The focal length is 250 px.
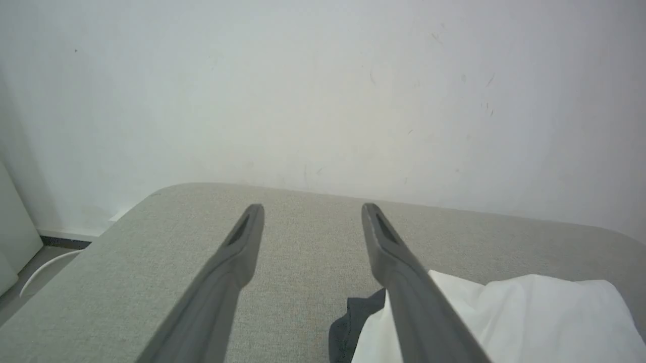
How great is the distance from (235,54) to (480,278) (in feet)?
1.93

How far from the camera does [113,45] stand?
1.701 ft

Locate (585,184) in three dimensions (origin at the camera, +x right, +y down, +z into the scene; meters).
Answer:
(0.754, 0.029, 0.671)

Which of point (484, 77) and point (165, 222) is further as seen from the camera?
point (484, 77)

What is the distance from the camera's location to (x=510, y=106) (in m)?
0.57

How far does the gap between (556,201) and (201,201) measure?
36.74 inches

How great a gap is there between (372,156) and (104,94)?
0.66m

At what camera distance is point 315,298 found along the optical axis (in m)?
0.27

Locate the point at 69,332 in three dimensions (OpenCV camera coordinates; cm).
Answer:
(-23.6, 14.9, 21.7)

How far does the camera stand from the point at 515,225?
43.4 cm

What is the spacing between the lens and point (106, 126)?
60.0 cm

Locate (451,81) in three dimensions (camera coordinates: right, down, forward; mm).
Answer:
(294, -209, 552)

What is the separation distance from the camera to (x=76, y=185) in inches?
26.74

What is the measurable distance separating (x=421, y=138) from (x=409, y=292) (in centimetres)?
60.4

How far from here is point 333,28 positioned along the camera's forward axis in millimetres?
506

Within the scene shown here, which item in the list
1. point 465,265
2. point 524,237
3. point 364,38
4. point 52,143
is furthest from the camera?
point 52,143

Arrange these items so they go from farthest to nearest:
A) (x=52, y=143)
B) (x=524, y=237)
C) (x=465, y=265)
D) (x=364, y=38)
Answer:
(x=52, y=143)
(x=364, y=38)
(x=524, y=237)
(x=465, y=265)

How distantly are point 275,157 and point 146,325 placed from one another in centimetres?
45.0

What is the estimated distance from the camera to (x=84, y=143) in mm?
622

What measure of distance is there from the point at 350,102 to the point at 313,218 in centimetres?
30.2

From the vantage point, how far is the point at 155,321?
0.23m

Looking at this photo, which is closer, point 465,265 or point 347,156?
point 465,265

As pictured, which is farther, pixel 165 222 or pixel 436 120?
pixel 436 120
